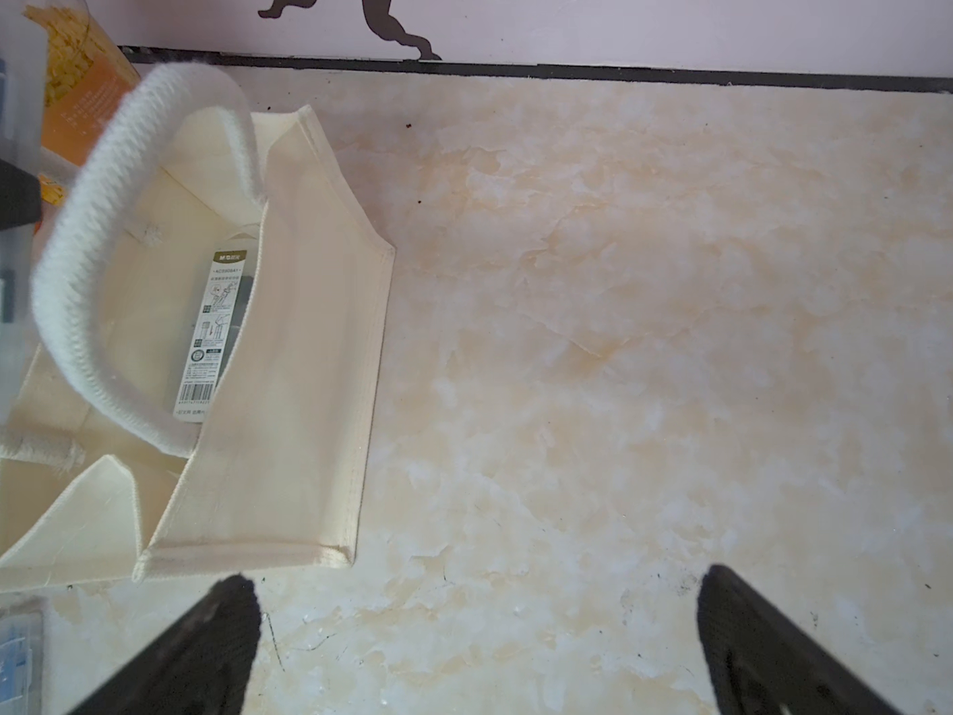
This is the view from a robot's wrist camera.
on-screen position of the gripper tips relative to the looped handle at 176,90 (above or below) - below
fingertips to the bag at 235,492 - 17.4 centimetres
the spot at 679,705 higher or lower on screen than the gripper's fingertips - lower
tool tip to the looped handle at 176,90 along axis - 7.5 centimetres
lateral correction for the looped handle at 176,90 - left: 8.3 centimetres
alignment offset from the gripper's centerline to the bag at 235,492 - left: 12.1 centimetres, then down: 7.1 centimetres
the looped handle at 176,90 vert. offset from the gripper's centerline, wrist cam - up: 9.0 centimetres
